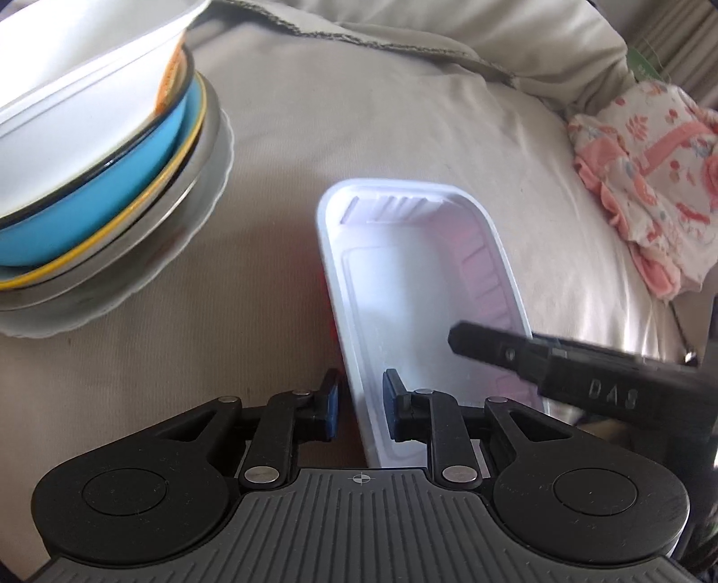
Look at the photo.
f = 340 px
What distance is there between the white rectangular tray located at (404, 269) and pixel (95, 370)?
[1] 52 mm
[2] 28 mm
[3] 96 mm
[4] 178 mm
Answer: [4]
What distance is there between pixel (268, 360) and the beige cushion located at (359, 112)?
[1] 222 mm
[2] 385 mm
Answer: [1]
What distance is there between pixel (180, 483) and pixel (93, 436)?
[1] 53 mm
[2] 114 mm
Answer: [2]
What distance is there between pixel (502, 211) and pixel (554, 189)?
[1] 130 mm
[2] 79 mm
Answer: [1]
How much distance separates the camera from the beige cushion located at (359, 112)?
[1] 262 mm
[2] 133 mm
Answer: [1]
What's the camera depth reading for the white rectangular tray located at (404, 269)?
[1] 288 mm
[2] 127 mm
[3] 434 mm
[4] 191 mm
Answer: [4]
